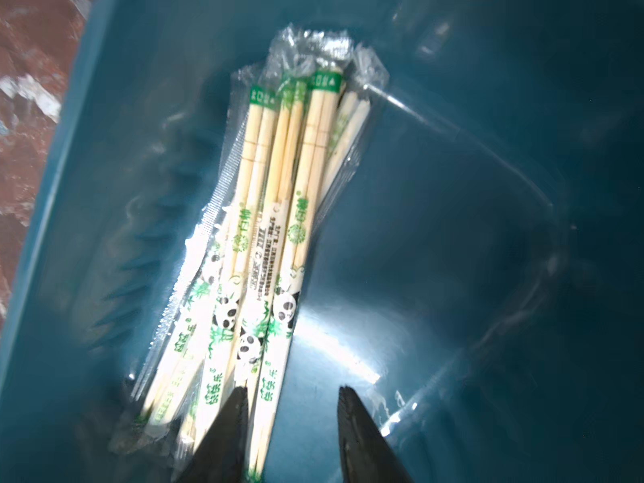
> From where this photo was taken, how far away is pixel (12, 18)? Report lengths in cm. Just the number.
12.5
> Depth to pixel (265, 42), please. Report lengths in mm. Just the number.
94
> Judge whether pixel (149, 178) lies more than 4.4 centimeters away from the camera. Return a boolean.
true
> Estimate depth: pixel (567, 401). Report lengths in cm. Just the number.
9.1
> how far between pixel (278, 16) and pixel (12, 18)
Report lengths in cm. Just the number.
16.0
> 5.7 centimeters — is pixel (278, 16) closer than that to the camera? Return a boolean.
false
